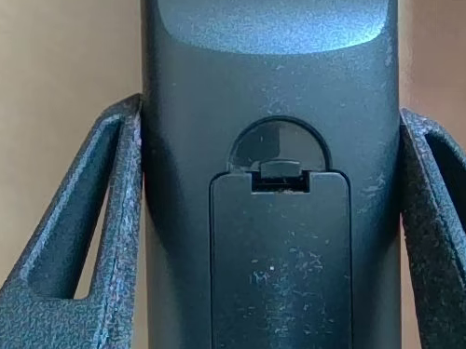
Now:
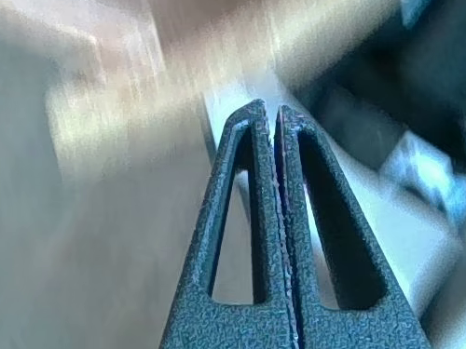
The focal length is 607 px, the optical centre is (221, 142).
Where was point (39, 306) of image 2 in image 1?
out of view
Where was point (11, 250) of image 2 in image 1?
out of view
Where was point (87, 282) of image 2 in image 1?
out of view
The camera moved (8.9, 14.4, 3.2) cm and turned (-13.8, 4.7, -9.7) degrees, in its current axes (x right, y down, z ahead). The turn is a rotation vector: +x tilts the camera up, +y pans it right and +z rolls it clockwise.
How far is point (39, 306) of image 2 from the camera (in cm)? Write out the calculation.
Match in image 1: out of view, so can't triangulate
Depth by eye ≈ 86.1 cm
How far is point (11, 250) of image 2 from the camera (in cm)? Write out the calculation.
Match in image 1: out of view, so can't triangulate
Depth by eye ≈ 82.8 cm
